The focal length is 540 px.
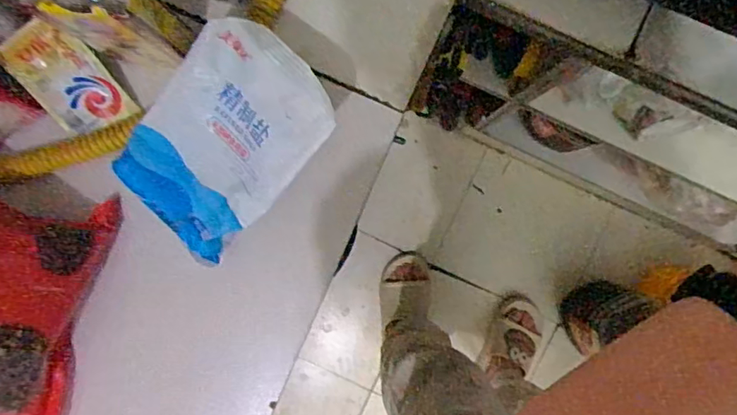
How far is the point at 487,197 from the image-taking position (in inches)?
45.34

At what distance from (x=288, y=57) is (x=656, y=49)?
0.28m

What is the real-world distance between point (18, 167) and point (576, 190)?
1026 millimetres

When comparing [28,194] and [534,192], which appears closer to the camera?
[28,194]

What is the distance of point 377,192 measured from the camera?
111.6 cm

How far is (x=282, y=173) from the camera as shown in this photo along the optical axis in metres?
0.37

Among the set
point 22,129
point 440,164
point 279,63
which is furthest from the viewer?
point 440,164

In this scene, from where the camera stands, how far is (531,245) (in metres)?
1.16

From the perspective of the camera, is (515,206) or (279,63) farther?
(515,206)

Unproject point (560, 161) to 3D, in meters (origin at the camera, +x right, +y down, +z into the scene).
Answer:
(0.400, -0.096, 1.129)

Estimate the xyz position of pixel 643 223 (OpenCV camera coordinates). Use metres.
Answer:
(0.583, 0.034, 1.146)

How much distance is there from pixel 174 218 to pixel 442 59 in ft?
1.53

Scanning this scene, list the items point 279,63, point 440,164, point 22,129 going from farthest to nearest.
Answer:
point 440,164
point 22,129
point 279,63

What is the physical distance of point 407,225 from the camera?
1.14 metres

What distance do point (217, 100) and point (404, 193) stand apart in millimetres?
768

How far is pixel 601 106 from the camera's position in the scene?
2.403 feet

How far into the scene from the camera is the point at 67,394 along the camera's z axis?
0.43 meters

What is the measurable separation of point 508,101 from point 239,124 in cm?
48.2

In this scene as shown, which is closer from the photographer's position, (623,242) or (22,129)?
(22,129)

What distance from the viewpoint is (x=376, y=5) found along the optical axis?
0.42 metres

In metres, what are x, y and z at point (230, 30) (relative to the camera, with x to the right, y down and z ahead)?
(-0.093, -0.119, 0.368)

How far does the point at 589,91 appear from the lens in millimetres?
726

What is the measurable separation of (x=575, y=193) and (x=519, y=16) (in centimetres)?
80.4
